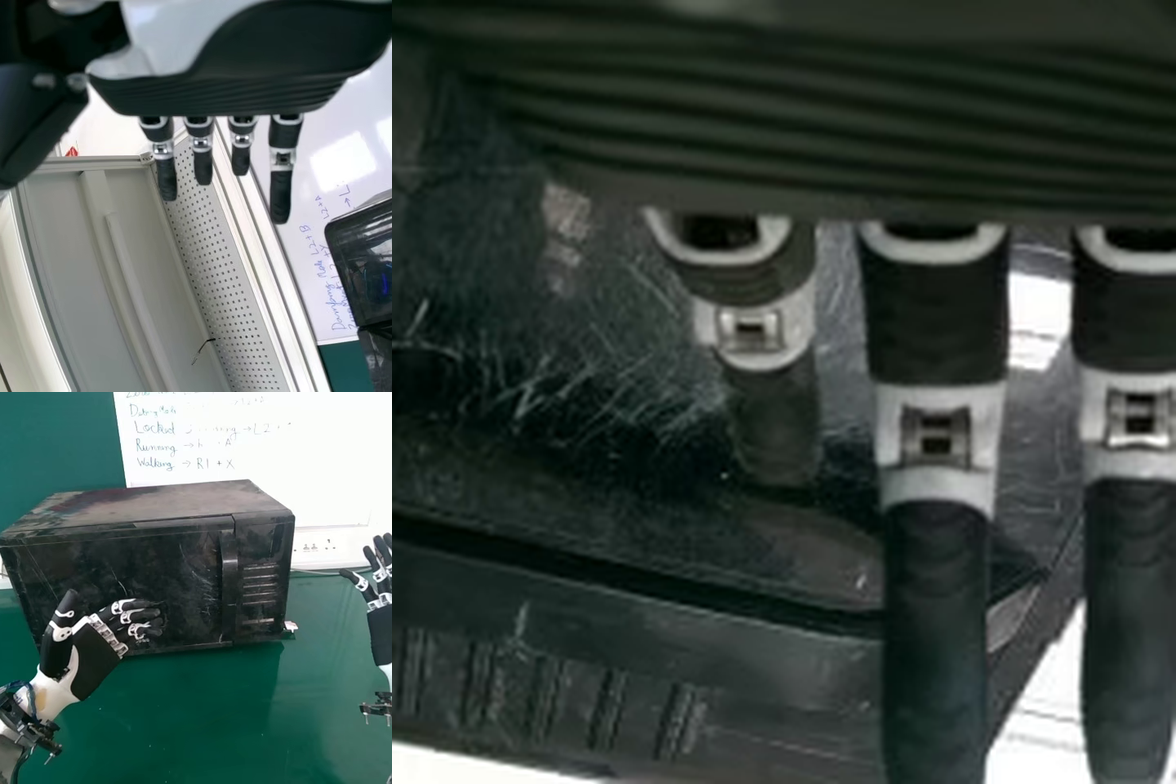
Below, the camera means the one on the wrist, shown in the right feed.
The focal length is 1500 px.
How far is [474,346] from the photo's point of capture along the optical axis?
0.967 ft

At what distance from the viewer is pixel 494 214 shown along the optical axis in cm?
27.7

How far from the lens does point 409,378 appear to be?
0.982 feet

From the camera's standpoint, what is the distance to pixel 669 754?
1.207 ft
